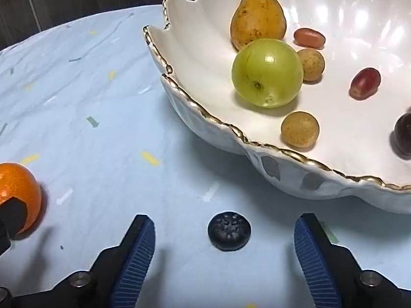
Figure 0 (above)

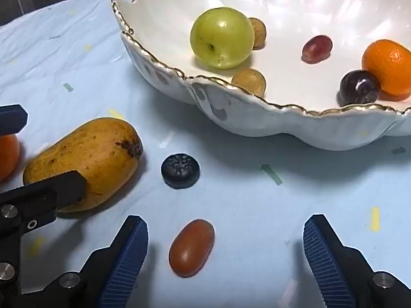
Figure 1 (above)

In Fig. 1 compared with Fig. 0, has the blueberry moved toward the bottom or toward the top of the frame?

Toward the top

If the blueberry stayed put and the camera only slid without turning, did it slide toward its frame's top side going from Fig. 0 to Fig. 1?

No

